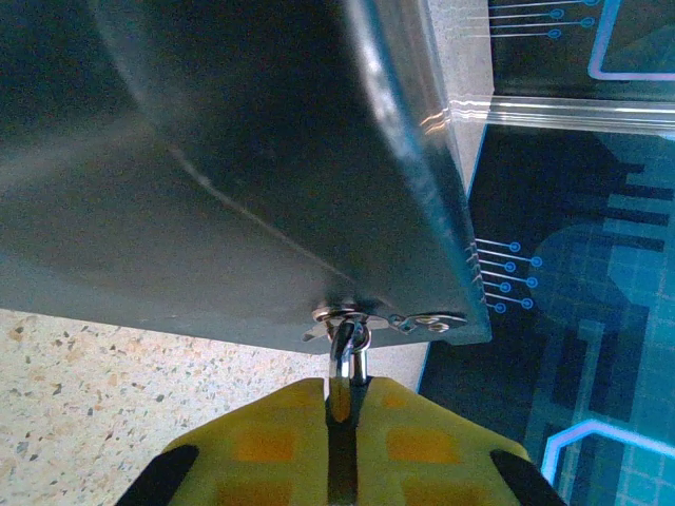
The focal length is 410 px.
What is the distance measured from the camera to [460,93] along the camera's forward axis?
51.7cm

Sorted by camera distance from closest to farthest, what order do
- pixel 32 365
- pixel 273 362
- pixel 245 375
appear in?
pixel 32 365 → pixel 245 375 → pixel 273 362

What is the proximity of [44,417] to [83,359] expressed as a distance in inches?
0.77

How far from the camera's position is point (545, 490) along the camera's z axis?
0.175ft

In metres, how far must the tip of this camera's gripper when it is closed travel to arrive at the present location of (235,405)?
0.146

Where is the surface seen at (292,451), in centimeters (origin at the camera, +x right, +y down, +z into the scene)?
(-0.7, 3.1, 6.3)

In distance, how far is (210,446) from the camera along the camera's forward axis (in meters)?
0.063

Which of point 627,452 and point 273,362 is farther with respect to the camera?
point 627,452

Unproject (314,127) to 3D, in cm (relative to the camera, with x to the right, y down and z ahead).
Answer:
(-0.2, -1.4, 4.4)

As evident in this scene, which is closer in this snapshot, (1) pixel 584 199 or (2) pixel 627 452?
(2) pixel 627 452

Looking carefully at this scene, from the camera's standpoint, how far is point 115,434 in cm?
15.3

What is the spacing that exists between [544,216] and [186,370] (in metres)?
0.695

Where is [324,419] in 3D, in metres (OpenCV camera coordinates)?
(-0.002, 0.029, 0.072)

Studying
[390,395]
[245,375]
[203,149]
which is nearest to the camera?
[203,149]

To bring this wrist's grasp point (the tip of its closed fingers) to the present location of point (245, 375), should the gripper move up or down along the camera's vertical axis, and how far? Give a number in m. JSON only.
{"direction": "down", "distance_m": 0.032}

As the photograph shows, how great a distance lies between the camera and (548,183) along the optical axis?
0.726m

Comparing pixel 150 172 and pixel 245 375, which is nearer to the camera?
pixel 150 172

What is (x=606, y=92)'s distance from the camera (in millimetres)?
673

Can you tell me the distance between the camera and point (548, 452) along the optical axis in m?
0.620

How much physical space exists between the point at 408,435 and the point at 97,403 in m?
0.124

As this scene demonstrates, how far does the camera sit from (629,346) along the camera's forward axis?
0.619 m

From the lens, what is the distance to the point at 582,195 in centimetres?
69.9

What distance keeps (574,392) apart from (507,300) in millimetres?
169

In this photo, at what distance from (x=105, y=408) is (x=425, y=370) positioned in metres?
0.638

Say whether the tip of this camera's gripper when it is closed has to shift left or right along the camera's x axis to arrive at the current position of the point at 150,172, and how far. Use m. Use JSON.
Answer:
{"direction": "left", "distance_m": 0.024}

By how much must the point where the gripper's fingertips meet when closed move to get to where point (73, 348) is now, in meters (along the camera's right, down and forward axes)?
(-0.087, -0.003, 0.038)
